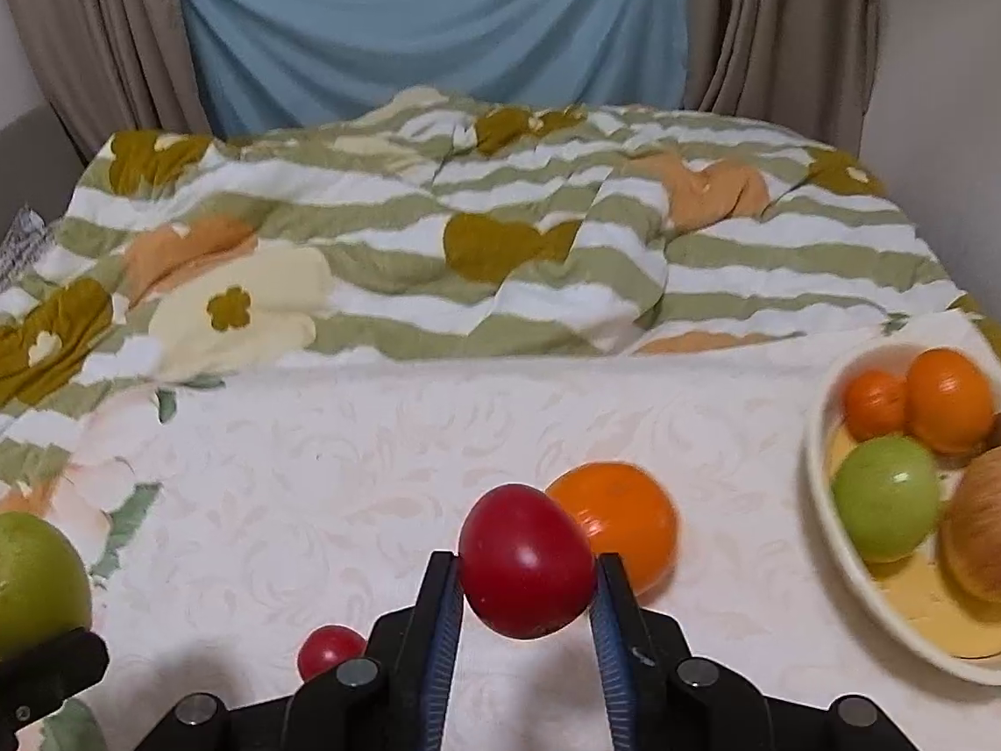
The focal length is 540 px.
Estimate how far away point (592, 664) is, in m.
0.199
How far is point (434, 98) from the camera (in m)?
1.022
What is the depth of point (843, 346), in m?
0.311
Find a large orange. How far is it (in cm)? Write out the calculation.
Position in the image: (625, 515)
Endpoints: (584, 465), (669, 571)
Span in pixels = √((669 - 584)² + (571 - 465)²) = 136 px
True span ≈ 5.3 cm
Depth = focal length × true span / span in pixels = 540 × 5.3 / 136 = 21.0 cm
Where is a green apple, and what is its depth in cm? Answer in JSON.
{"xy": [888, 479], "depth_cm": 18.1}
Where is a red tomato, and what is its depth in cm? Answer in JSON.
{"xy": [528, 562], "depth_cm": 10.6}
